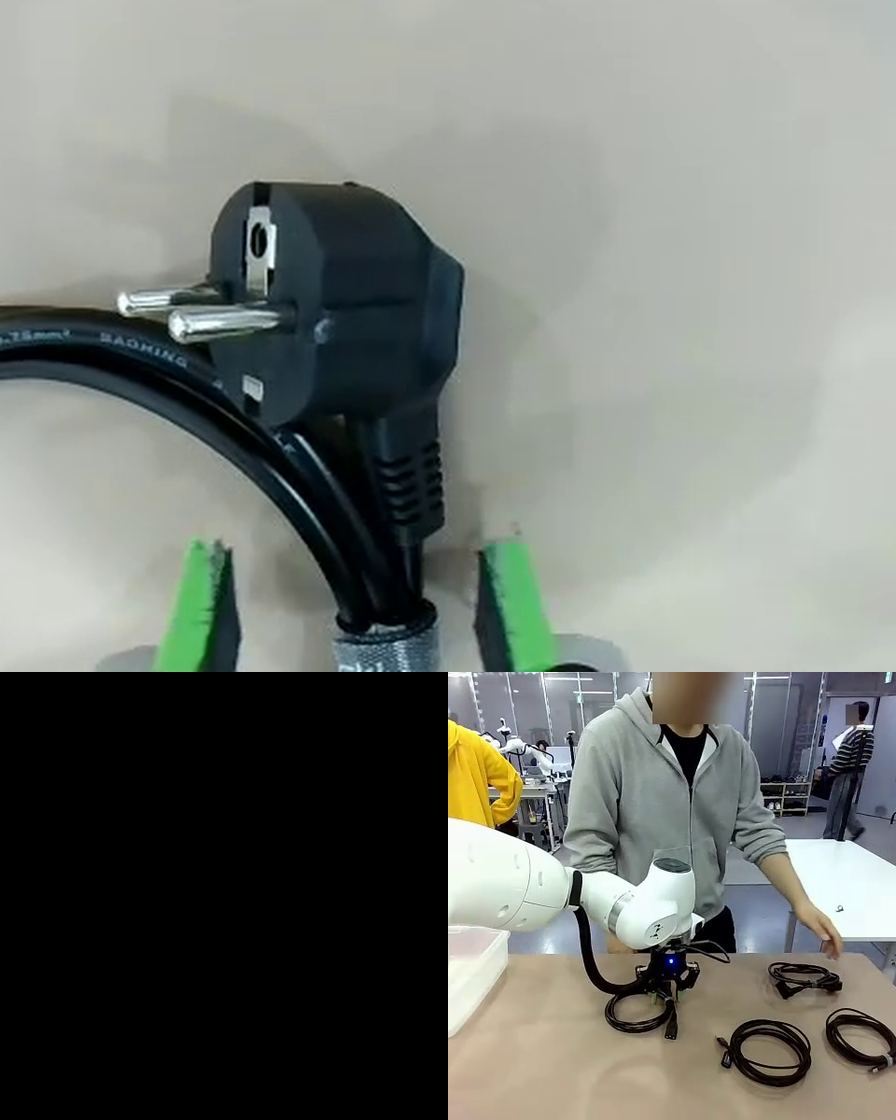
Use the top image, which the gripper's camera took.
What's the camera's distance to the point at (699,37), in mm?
Approximately 145 mm.

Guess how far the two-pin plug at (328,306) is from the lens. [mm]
Approximately 110 mm.

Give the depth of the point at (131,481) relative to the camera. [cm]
Approximately 14.7 cm.

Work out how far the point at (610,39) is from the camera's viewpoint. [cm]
Approximately 14.3 cm.

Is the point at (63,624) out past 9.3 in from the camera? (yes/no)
No.

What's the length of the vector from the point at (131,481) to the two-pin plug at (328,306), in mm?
Approximately 67 mm.

